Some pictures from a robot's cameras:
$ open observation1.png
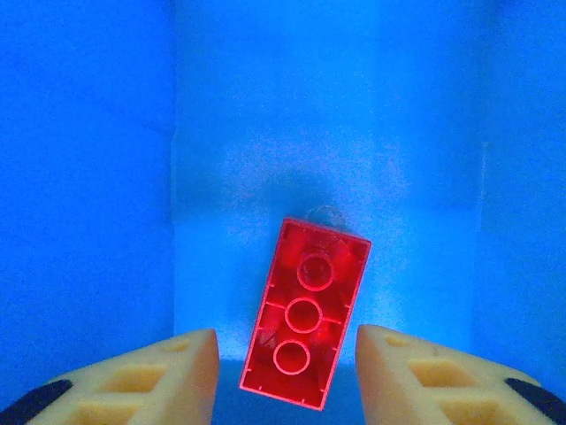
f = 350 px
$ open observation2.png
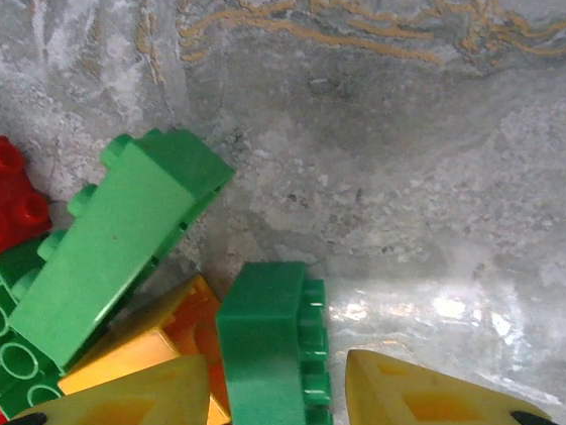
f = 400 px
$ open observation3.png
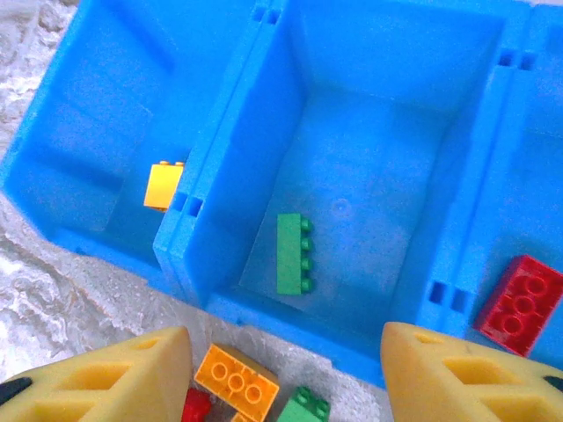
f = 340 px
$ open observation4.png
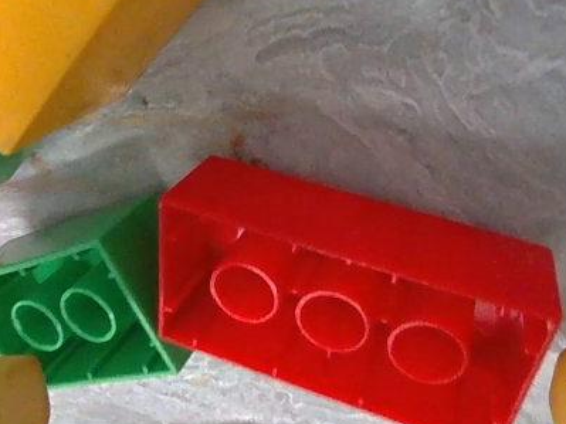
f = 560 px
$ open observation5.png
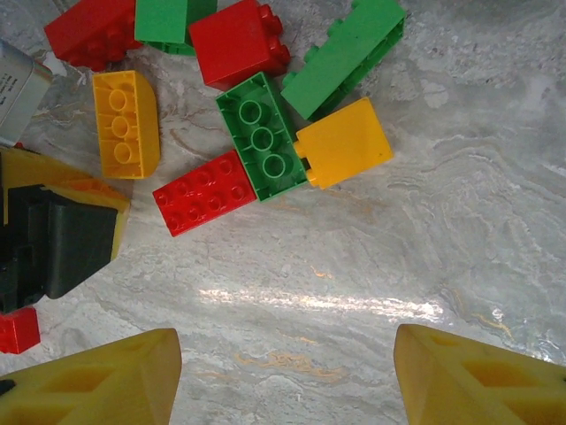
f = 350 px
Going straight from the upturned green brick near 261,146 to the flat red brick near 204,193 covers 4.5 cm.
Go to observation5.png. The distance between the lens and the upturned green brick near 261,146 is 19.3 cm.
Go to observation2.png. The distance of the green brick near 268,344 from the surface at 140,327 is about 3.8 cm.
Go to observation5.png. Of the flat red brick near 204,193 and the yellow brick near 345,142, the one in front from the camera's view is the yellow brick.
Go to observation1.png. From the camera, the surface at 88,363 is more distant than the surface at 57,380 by 2.4 cm.
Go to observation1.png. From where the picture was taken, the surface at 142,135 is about 11.5 cm away.
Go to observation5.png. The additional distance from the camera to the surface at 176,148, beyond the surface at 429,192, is 3.9 cm.
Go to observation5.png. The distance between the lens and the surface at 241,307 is 23.5 cm.
